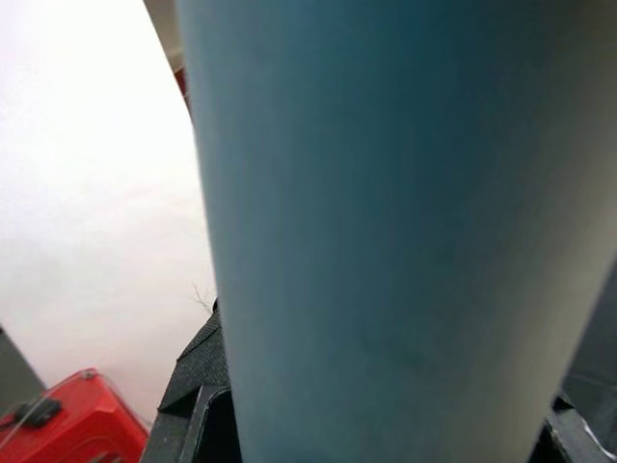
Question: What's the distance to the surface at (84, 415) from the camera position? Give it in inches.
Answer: About 31.4in from the camera.

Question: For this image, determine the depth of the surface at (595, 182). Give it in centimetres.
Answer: It's 4.4cm away.

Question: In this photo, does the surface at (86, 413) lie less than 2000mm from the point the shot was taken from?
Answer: yes

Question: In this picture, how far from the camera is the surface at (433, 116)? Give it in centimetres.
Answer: Its depth is about 4.0cm.

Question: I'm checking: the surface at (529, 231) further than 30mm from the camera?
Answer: yes

